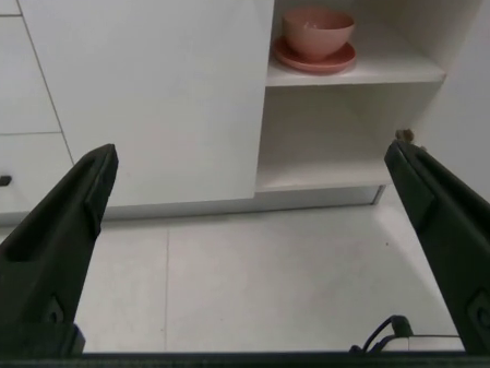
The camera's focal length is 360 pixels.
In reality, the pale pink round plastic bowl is 13 centimeters wide.
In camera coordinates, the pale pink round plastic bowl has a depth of 66 centimeters.
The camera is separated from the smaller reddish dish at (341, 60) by 70 centimeters.
